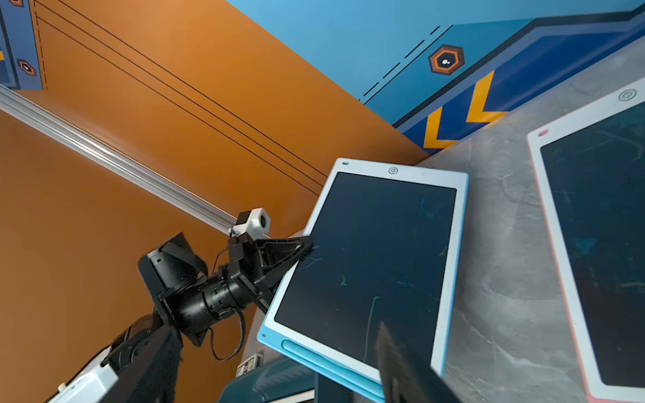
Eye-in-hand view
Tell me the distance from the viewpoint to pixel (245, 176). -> 782 mm
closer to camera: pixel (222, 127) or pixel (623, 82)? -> pixel (623, 82)
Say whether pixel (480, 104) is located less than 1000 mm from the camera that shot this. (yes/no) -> yes
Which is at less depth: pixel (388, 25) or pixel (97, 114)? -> pixel (388, 25)
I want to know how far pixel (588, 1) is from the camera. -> 377 mm
